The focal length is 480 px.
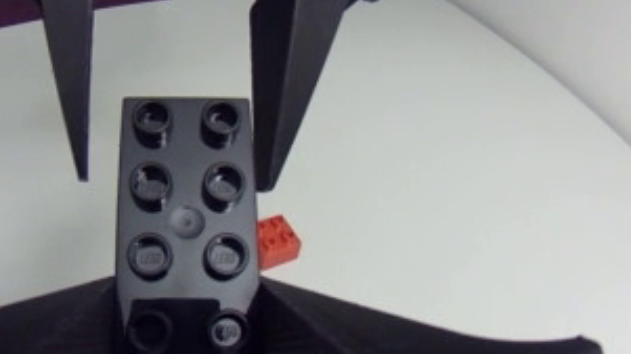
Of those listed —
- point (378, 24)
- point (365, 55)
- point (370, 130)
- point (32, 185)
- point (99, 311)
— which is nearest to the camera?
point (99, 311)

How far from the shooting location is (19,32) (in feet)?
1.819

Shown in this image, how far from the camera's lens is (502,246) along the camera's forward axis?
41.1cm

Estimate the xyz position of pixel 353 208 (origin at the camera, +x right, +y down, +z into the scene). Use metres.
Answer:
(0.033, 0.027, 0.413)

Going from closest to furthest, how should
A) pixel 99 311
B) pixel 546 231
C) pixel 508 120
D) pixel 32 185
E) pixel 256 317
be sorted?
1. pixel 99 311
2. pixel 256 317
3. pixel 32 185
4. pixel 546 231
5. pixel 508 120

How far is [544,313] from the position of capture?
0.363 m

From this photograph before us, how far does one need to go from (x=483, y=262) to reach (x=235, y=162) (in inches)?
13.20

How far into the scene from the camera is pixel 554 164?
1.726ft

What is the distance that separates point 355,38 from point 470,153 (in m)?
0.260

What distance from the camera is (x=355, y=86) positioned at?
1.850 feet

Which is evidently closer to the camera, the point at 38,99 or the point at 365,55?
the point at 38,99

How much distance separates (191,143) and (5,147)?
0.381 meters

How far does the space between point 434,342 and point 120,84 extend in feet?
1.657

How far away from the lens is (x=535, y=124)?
1.919 ft

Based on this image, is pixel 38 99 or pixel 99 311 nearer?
pixel 99 311

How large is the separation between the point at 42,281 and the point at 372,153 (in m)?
0.322

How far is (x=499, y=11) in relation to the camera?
795 mm

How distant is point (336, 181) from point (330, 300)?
1.154 feet

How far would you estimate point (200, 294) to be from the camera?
10.0cm

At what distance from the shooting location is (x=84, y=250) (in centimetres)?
32.5

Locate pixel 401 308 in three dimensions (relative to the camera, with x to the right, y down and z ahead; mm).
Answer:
(67, 97, 344)

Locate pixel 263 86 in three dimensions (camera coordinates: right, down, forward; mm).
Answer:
(-17, -29, 152)
